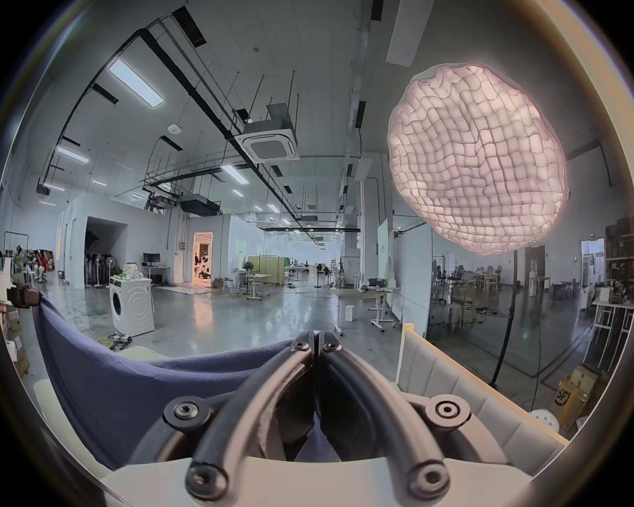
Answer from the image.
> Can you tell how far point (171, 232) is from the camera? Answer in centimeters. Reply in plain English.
In this image, the depth of point (171, 232) is roughly 596.7 cm.
